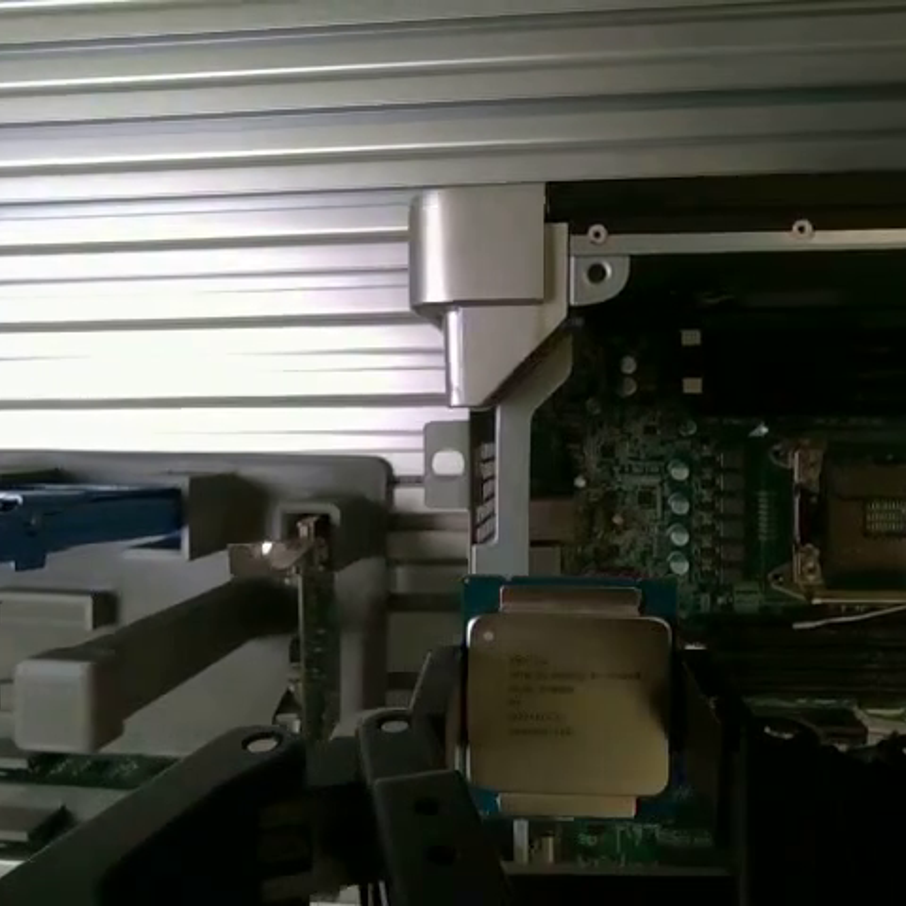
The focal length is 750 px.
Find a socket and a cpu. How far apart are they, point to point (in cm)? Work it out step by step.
Socket: pixel (886, 520), depth ~ 32.3 cm
Cpu: pixel (565, 703), depth ~ 13.8 cm
Gap in the image plane ~ 15.5 cm
Depth gap = 32.3 - 13.8 = 18.5 cm
Straight-line distance = sqrt(gap in the image plane**2 + depth gap**2) = sqrt(15.5**2 + 18.5**2) = 24.1 cm
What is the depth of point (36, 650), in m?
0.364
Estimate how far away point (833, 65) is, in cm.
34.2
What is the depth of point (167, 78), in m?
0.369
